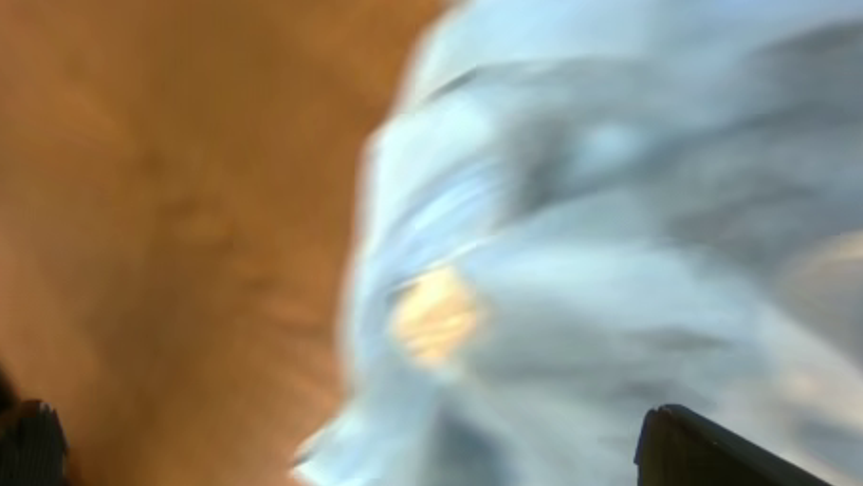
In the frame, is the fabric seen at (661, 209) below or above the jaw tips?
Above
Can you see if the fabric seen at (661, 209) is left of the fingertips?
No
